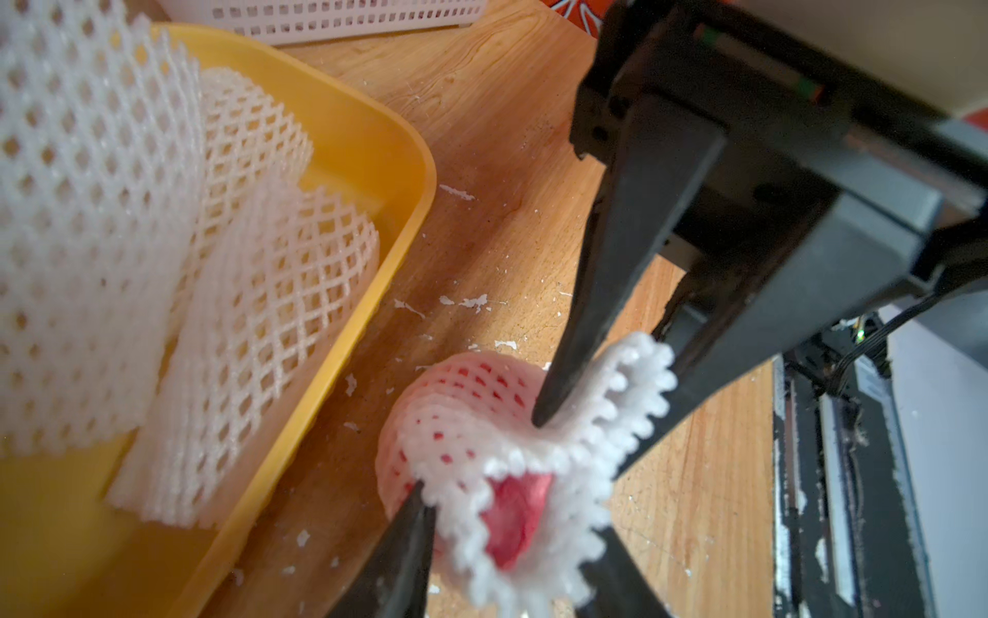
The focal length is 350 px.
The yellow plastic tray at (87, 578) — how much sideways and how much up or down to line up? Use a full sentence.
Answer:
In the wrist camera view, aligning the jaws with the yellow plastic tray at (87, 578) takes a move of 5.8 inches left and 2.0 inches down.
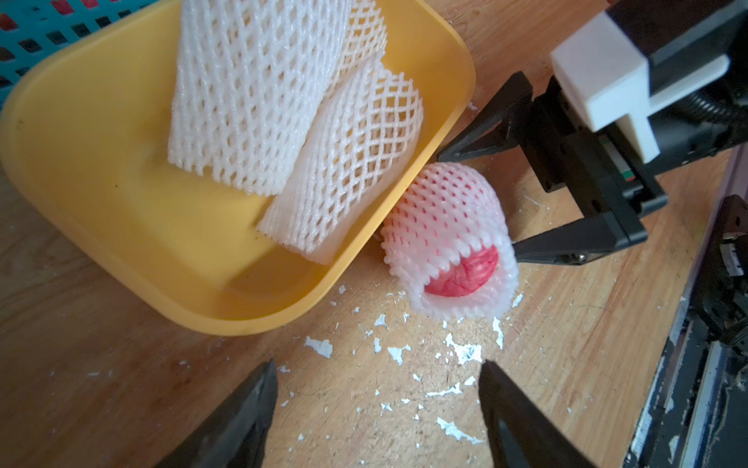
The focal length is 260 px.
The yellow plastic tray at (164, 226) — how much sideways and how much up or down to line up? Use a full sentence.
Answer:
In the wrist camera view, aligning the jaws with the yellow plastic tray at (164, 226) takes a move of 5.3 inches left and 0.5 inches up.
